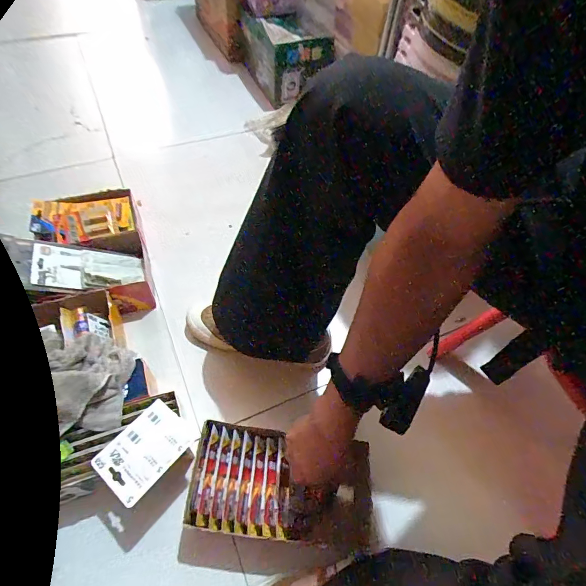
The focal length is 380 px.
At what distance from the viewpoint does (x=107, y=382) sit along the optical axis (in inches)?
21.95

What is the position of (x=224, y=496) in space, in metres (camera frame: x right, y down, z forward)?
(-0.096, 0.283, 0.526)

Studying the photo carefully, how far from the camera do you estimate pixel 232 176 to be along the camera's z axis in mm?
1068

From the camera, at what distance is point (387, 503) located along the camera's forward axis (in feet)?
1.959

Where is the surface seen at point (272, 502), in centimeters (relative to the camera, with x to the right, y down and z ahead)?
(-2.9, 29.4, 53.3)

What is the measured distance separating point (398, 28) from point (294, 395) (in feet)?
2.134

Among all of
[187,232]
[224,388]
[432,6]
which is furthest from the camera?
[187,232]

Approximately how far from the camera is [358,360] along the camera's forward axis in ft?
1.298

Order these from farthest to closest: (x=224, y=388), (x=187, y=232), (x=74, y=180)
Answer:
(x=74, y=180), (x=187, y=232), (x=224, y=388)

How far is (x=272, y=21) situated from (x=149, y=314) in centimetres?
93.9

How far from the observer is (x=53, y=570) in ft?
1.685

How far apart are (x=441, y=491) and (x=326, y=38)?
1205mm

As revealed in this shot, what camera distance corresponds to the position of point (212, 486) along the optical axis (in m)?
0.526

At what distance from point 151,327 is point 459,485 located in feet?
2.053

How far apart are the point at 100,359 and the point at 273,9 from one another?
3.754 feet

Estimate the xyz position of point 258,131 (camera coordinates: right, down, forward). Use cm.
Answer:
(-9.6, -45.4, 106.8)

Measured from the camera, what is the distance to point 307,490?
0.546 m

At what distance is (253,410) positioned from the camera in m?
0.666

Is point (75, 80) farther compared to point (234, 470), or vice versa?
point (75, 80)

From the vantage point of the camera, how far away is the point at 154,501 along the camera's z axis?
0.588 m

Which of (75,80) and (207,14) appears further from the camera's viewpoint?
(207,14)

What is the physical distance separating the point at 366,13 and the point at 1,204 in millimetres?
1140

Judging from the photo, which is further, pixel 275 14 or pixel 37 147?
pixel 275 14
